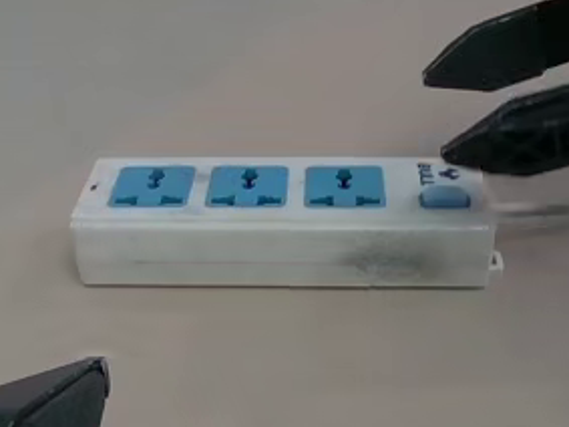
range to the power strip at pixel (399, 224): 32.1cm.
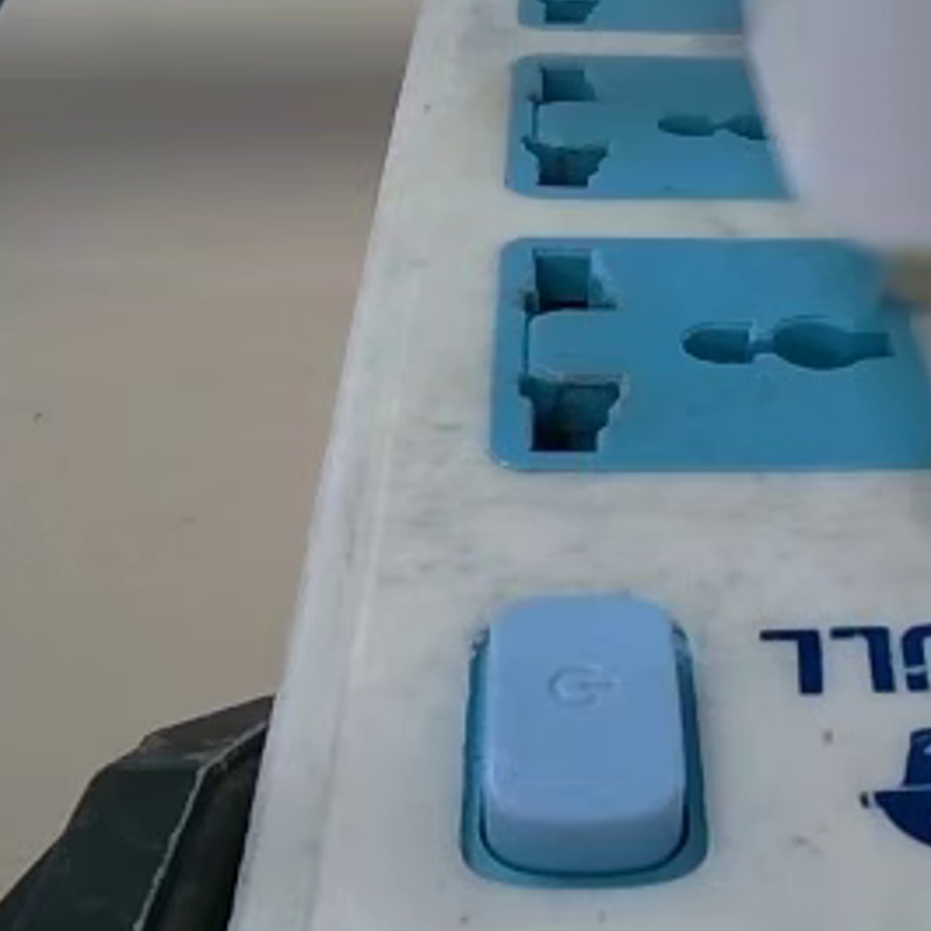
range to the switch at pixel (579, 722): 7.0cm.
